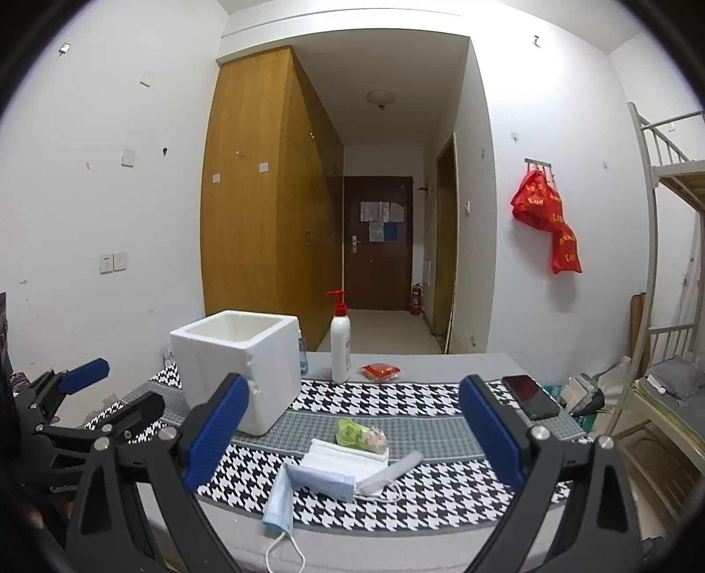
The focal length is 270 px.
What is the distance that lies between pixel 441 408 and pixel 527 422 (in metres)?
0.173

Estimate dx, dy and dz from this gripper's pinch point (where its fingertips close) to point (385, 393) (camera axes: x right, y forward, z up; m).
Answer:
(0.065, 0.401, -0.156)

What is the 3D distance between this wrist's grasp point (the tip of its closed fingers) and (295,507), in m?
0.259

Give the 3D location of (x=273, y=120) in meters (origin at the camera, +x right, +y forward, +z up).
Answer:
(-0.513, 1.405, 1.160)

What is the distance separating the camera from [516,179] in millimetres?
1222

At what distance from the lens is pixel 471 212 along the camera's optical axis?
5.712 ft

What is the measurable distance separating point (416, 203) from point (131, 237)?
12.077 ft

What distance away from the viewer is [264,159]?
1.468 metres

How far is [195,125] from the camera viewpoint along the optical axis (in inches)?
51.46

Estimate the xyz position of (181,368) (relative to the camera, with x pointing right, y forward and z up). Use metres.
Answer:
(-0.300, 0.394, -0.120)

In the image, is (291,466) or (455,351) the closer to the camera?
(291,466)

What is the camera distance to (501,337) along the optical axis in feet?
4.647

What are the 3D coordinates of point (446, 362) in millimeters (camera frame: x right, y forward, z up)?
(243, 665, -163)

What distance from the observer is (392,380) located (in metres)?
0.584

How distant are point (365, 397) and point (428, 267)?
3.116m

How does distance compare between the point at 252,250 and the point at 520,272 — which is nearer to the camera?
the point at 520,272

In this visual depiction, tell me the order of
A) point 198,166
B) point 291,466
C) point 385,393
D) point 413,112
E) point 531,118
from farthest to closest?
point 413,112 → point 198,166 → point 531,118 → point 385,393 → point 291,466

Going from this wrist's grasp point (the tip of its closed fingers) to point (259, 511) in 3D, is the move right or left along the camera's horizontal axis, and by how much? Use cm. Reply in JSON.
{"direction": "left", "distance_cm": 11.5}

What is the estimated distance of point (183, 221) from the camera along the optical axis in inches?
55.65

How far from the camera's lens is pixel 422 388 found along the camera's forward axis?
541 mm

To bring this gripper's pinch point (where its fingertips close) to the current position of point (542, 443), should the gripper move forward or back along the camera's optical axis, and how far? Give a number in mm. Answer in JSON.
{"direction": "back", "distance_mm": 71}

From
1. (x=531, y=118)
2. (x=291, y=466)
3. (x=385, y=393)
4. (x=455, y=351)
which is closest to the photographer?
(x=291, y=466)

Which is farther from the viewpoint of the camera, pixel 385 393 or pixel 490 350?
pixel 490 350

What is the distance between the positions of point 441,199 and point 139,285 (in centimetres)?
284.0

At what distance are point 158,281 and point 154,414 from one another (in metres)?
1.504

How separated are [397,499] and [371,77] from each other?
272.5 centimetres

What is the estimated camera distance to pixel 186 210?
56.08 inches
